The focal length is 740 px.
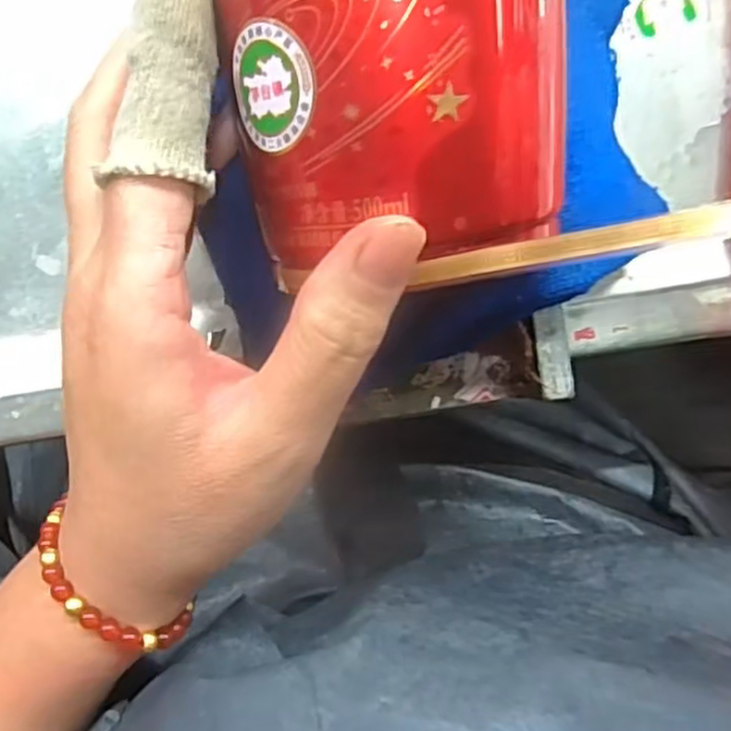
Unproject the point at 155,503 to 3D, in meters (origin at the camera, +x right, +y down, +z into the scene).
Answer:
(-0.052, 0.034, 0.172)

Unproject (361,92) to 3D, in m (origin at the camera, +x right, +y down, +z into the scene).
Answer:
(-0.003, -0.057, 0.160)

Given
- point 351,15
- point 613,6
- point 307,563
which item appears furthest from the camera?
point 307,563

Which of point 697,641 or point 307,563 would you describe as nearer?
point 697,641

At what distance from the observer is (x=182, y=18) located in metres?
0.164

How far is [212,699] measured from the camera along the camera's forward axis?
18.3 cm

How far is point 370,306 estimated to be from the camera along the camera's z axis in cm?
16.5

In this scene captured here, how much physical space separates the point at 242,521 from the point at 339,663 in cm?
4.7

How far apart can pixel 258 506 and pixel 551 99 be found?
0.393ft

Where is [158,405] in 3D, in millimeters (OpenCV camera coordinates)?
(-49, 10, 166)

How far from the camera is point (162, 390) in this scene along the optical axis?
0.542 feet

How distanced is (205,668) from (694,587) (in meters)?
0.171

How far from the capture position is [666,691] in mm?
202

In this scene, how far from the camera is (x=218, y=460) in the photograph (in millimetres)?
171

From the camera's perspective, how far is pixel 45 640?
0.641ft

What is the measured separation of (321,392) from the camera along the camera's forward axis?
170 millimetres

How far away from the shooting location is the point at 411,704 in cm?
18.7

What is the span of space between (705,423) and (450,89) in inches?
12.13

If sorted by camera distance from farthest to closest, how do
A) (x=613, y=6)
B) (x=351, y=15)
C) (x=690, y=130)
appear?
(x=690, y=130) → (x=613, y=6) → (x=351, y=15)

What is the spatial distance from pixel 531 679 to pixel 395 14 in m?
0.162

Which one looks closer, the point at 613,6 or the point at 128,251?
the point at 128,251

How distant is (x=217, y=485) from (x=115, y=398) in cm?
3.2

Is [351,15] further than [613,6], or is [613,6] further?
[613,6]
